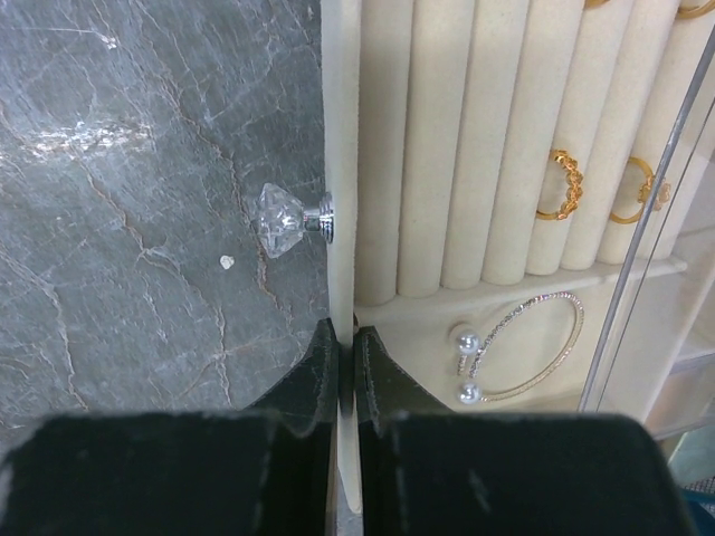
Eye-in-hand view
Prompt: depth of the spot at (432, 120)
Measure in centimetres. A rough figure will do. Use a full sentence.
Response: In this image, the depth of the spot at (432, 120) is roughly 15 cm.

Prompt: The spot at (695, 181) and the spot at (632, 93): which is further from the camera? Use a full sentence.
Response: Of the spot at (695, 181) and the spot at (632, 93), the one sitting further away is the spot at (695, 181).

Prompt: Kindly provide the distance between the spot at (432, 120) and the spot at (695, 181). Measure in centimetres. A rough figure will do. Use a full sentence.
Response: Going straight from the spot at (432, 120) to the spot at (695, 181) covers 14 cm.

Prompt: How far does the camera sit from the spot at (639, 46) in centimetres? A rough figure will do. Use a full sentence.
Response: Measured from the camera, the spot at (639, 46) is 16 cm away.

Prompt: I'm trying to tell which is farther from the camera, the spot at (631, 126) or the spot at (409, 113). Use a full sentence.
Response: In this photo, of the spot at (631, 126) and the spot at (409, 113), the more distant one is the spot at (631, 126).

